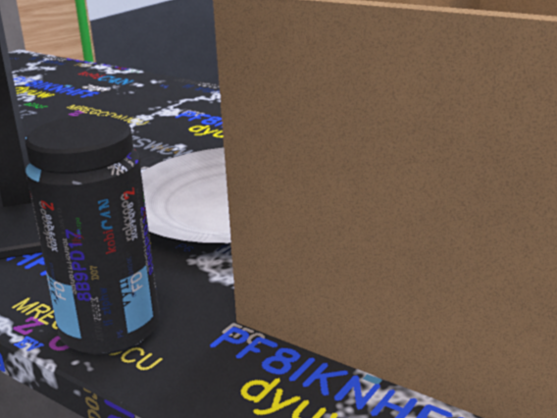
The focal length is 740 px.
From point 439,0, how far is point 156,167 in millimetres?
302

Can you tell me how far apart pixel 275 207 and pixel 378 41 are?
0.412ft

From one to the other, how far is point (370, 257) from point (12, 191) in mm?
379

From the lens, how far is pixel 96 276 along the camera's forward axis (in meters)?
0.444

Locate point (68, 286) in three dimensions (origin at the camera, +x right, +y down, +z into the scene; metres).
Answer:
(-0.128, 0.047, 0.449)

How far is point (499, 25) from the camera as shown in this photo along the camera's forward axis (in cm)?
32.3

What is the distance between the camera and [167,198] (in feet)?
2.203

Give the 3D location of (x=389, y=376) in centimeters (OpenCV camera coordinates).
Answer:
(6.6, 10.0, 44.1)

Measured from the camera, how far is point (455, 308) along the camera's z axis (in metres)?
0.395

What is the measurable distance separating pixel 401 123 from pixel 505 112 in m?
0.053

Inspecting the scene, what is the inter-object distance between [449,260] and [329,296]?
8.7 cm

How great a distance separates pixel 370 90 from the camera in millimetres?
373

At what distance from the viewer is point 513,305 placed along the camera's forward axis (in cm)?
37.4

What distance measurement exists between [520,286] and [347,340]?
0.121 meters

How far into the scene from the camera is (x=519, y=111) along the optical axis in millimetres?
333

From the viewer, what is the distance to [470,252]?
376mm

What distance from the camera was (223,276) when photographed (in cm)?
55.8

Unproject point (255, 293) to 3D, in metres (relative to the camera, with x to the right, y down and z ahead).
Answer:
(-0.015, 0.055, 0.481)
